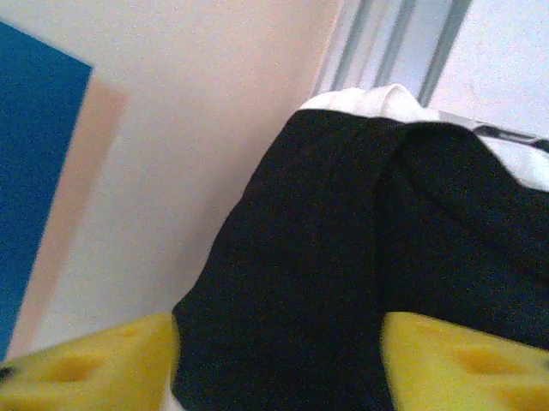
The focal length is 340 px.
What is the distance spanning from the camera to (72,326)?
138 millimetres

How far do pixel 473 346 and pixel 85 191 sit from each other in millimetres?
129

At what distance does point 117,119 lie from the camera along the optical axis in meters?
0.125

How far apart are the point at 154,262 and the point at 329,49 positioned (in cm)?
18.7

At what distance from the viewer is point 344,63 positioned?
235 millimetres

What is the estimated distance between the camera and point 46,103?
104 millimetres

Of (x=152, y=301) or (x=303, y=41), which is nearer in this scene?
(x=152, y=301)

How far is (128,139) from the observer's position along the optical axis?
0.435 feet

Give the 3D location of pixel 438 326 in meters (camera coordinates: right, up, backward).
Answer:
(0.039, -0.029, -0.081)

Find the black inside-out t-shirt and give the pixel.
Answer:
(343, 257)

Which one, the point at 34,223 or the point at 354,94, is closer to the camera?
the point at 34,223

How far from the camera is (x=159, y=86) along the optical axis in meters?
0.137

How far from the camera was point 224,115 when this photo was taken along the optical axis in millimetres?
177

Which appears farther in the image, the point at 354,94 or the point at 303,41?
the point at 303,41

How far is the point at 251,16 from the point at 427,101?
107 mm

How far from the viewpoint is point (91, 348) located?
0.236 feet

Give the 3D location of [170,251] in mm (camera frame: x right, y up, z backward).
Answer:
(-55, -24, -175)

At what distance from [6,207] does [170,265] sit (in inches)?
3.41
